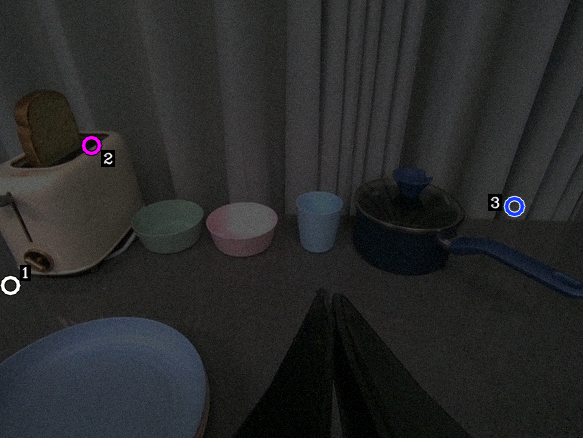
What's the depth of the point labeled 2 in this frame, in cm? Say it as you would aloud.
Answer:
Sixty centimetres.
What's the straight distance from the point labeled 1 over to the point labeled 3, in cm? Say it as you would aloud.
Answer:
Eighty-six centimetres.
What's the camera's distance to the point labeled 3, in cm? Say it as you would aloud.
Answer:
Sixty-eight centimetres.
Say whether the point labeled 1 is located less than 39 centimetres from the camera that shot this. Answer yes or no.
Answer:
No.
